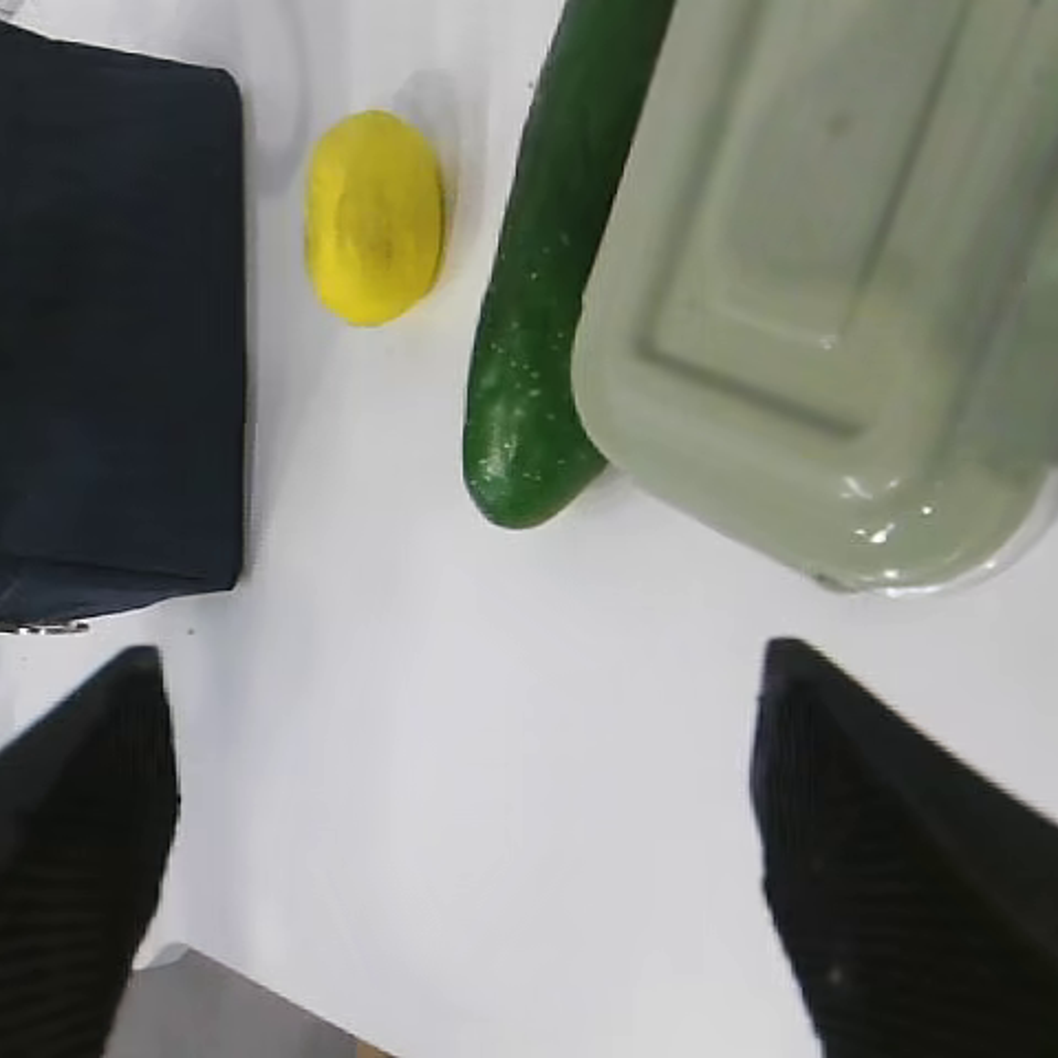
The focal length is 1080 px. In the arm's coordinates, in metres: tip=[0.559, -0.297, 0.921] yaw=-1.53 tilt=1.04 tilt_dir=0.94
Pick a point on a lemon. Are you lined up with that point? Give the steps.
Lemon: at (378, 175)
Where the gripper would land if lowered straight down: (1031, 682)
Error right in the image ≈ -0.170 m
Error up in the image ≈ 0.152 m
Image right, in the arm's axes = (cos(yaw), sin(yaw)) = (cos(-1.53), sin(-1.53)) = (0.041, -0.999)
Image up, in the arm's axes = (-sin(yaw), cos(yaw)) = (0.999, 0.041)
Move = error right × image right + error up × image up = -0.170 × (0.041, -0.999) + 0.152 × (0.999, 0.041) = (0.145, 0.176) m
New position = tip + move = (0.559, -0.297) + (0.145, 0.176) = (0.704, -0.121) m
Length of the move = √(0.145² + 0.176²) = 0.228 m
Lined up (within 0.02 m)? 0.228 ≥ 0.02, so no
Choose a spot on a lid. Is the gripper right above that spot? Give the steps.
Lid: at (867, 296)
Where the gripper would land if lowered straight down: (1031, 682)
Error right in the image ≈ 0.006 m, ignoring height (the point only appears left of the landing spot because of the viewpoint)
Error up in the image ≈ 0.063 m
Image right, in the arm's axes = (cos(yaw), sin(yaw)) = (cos(-1.53), sin(-1.53)) = (0.041, -0.999)
Image up, in the arm's axes = (-sin(yaw), cos(yaw)) = (0.999, 0.041)
Move = error right × image right + error up × image up = 0.006 × (0.041, -0.999) + 0.063 × (0.999, 0.041) = (0.063, -0.003) m
New position = tip + move = (0.559, -0.297) + (0.063, -0.003) = (0.622, -0.300) m
Length of the move = √(0.063² + (-0.003)²) = 0.063 m
Lined up (within 0.02 m)? 0.063 ≥ 0.02, so no
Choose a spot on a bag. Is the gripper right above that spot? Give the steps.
Bag: at (1, 210)
Where the gripper would land if lowered straight down: (1031, 682)
Error right in the image ≈ -0.299 m
Error up in the image ≈ 0.163 m
Image right, in the arm's axes = (cos(yaw), sin(yaw)) = (cos(-1.53), sin(-1.53)) = (0.041, -0.999)
Image up, in the arm's axes = (-sin(yaw), cos(yaw)) = (0.999, 0.041)
Move = error right × image right + error up × image up = -0.299 × (0.041, -0.999) + 0.163 × (0.999, 0.041) = (0.151, 0.305) m
New position = tip + move = (0.559, -0.297) + (0.151, 0.305) = (0.710, 0.008) m
Length of the move = √(0.151² + 0.305²) = 0.340 m
Lined up (within 0.02 m)? 0.340 ≥ 0.02, so no
